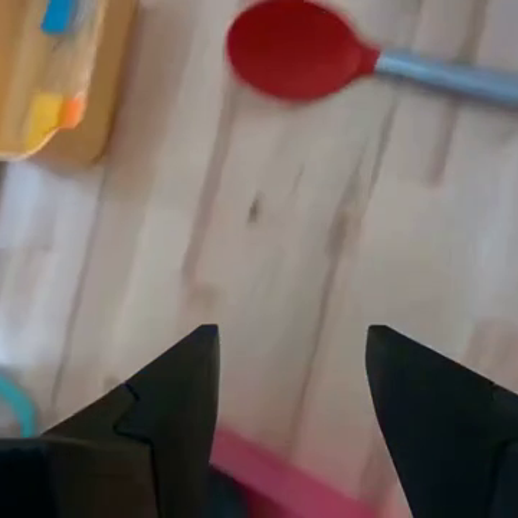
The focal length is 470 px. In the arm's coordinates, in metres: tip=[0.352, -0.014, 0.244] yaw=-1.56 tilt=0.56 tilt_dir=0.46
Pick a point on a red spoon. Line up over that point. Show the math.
Red spoon: pixel (300, 56)
Spot straight below the gripper: (354, 336)
Error right in the image: about -0.028 m
Error up in the image: about 0.197 m
Image right, in the arm's axes = (cos(yaw), sin(yaw)) = (cos(-1.56), sin(-1.56)) = (0.011, -1.000)
Image up, in the arm's axes = (-sin(yaw), cos(yaw)) = (1.000, 0.011)
Move = error right * image right + error up * image up = -0.028 * (0.011, -1.000) + 0.197 * (1.000, 0.011) = (0.197, 0.030) m
Target = tip + move = (0.352, -0.014) + (0.197, 0.030) = (0.549, 0.016) m
Distance to move = sqrt(0.197^2 + 0.030^2) = 0.199 m
Lined up to begin with (within 0.02 m)? 0.199 >= 0.02, so no
